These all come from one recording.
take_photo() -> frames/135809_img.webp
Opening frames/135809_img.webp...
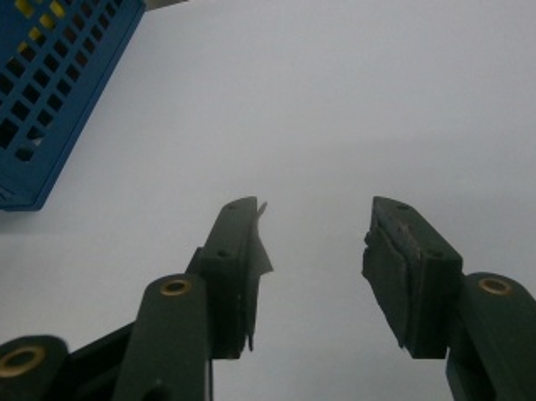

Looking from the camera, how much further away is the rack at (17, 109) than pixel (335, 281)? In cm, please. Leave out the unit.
9.9
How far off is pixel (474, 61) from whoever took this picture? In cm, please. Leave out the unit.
22.0
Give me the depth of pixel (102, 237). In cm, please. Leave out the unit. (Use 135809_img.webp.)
24.8
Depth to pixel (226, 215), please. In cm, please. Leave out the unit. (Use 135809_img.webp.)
9.3
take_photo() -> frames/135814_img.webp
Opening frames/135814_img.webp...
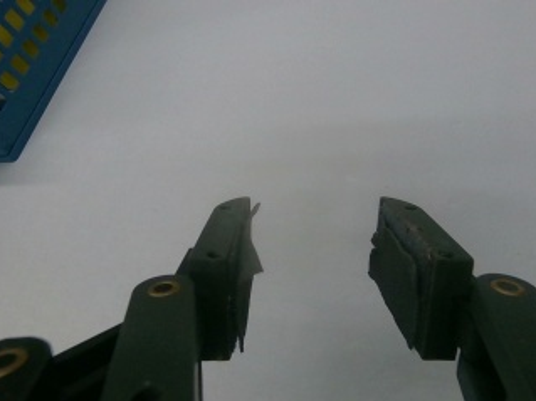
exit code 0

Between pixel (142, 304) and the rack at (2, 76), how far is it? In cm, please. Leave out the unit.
28.7
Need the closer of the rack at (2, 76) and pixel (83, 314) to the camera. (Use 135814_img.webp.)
pixel (83, 314)
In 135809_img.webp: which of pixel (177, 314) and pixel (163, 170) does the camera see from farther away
pixel (163, 170)
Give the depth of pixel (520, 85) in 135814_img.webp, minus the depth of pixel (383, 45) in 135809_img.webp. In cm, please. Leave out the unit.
-7.9
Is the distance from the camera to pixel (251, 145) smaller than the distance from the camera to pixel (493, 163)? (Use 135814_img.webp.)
no
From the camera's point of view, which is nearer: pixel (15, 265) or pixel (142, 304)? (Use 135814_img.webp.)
pixel (142, 304)
